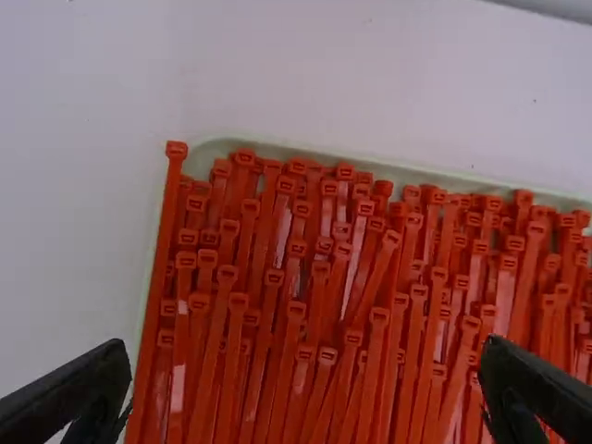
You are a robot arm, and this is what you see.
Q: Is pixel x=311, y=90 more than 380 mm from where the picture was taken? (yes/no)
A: no
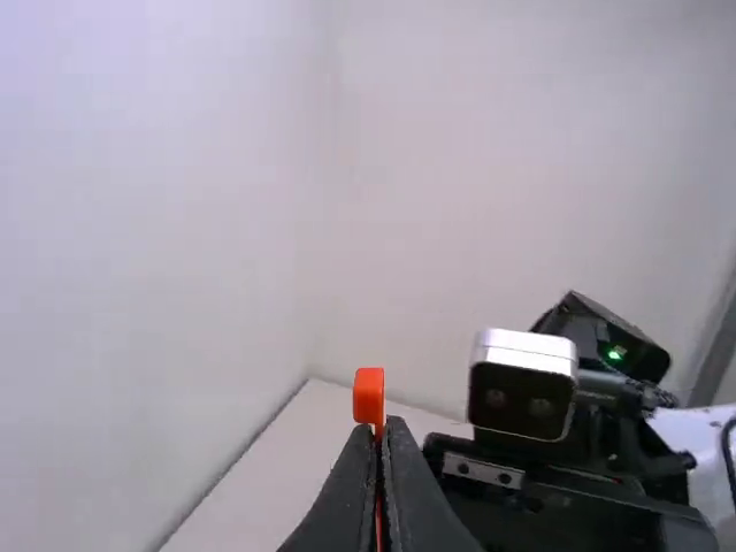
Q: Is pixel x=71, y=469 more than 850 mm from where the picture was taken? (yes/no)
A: no
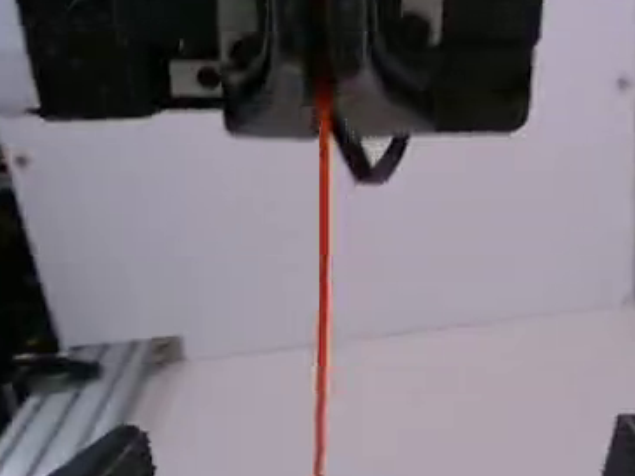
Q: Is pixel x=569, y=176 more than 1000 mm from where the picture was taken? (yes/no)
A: no
